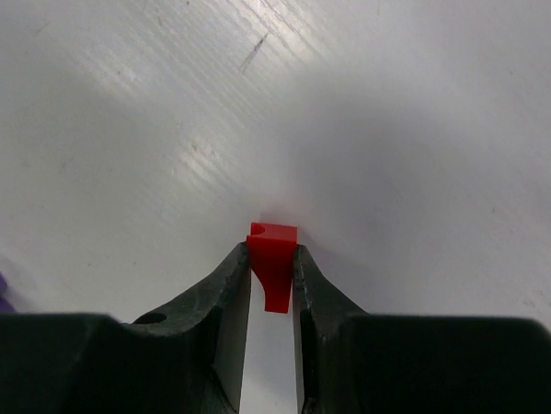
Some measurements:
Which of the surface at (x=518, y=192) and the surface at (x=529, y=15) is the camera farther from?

the surface at (x=518, y=192)

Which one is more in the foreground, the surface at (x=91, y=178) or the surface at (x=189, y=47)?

the surface at (x=189, y=47)

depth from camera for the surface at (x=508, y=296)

15.7 centimeters

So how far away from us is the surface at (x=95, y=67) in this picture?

13.9 centimeters

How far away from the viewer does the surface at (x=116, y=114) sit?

14.4 centimeters

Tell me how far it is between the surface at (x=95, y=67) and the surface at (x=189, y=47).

3.8 centimeters

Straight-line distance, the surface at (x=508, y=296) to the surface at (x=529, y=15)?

11.3 centimeters

